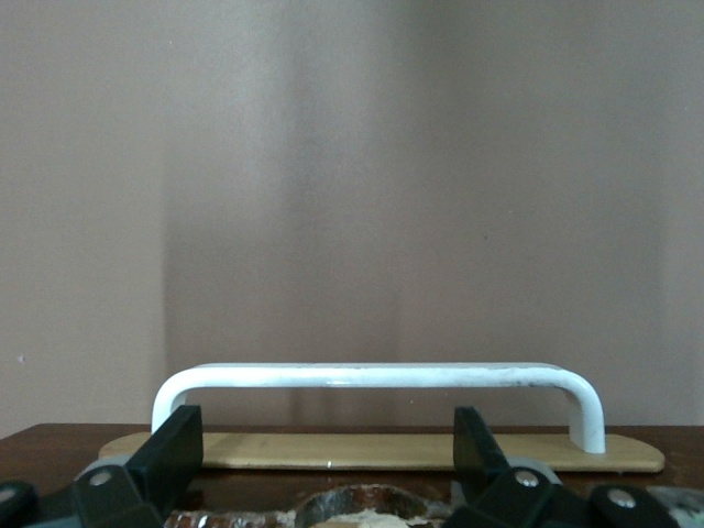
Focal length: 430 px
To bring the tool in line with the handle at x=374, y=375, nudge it right.
